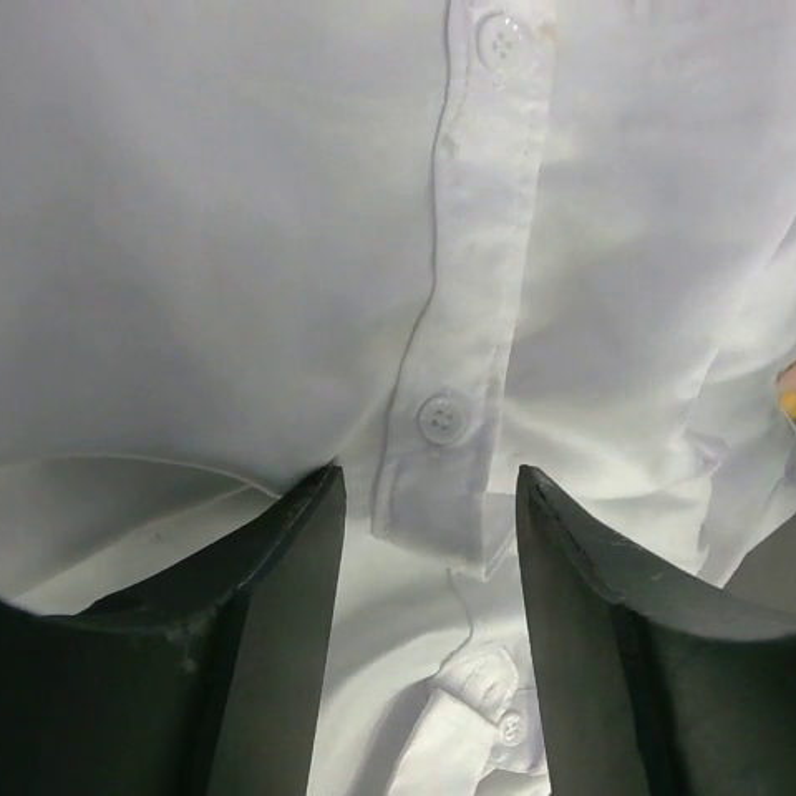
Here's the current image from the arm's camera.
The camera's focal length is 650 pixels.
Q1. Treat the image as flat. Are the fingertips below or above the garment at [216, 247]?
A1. The fingertips appear below the garment at [216, 247] in the image.

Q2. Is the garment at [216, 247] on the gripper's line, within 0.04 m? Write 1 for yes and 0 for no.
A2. 0

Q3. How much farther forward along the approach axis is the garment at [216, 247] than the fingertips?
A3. About 8 mm, forward only.

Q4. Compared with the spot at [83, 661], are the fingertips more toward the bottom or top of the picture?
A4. The fingertips are closer to the top edge than the spot at [83, 661].

